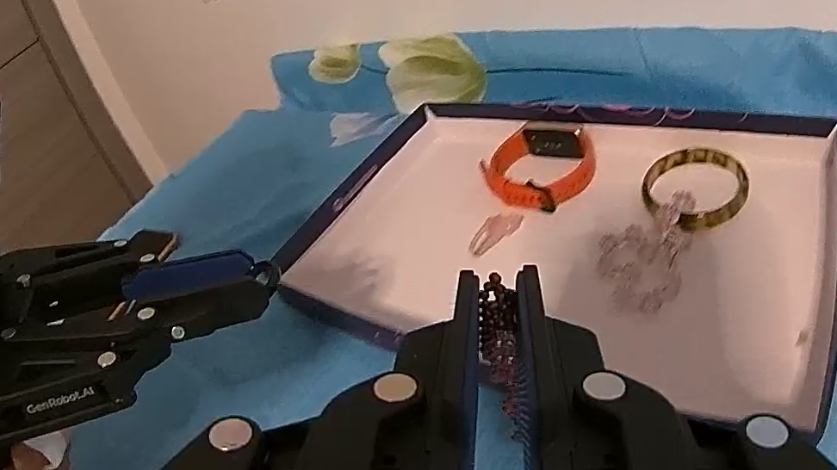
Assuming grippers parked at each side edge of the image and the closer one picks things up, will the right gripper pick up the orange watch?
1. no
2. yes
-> 2.
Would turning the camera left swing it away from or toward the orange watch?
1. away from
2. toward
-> 1.
